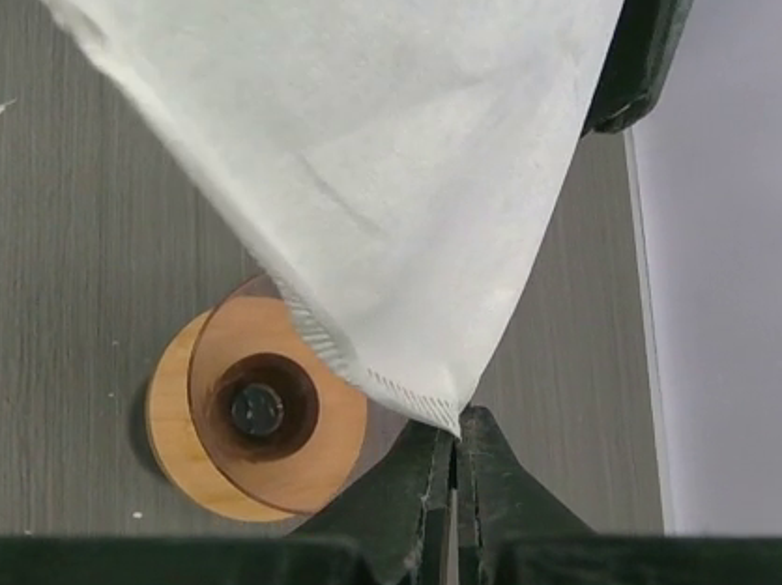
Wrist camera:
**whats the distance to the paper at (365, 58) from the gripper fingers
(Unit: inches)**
2.8 in

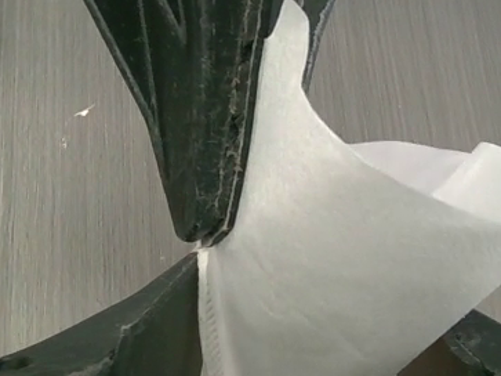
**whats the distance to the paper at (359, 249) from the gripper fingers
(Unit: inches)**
2.4 in

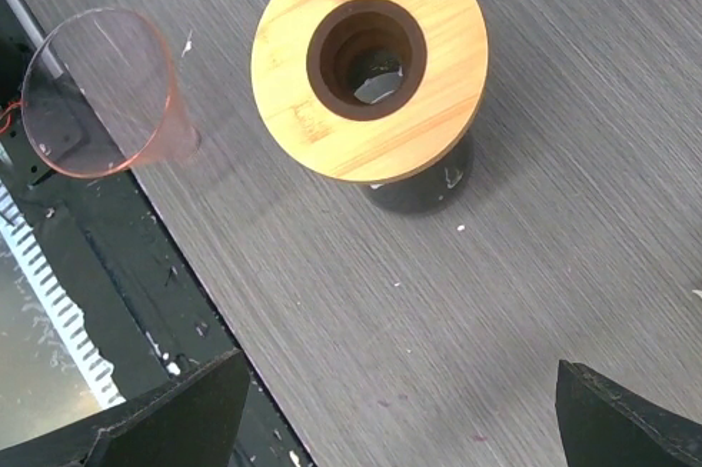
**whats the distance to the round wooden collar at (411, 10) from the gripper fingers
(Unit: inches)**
8.1 in

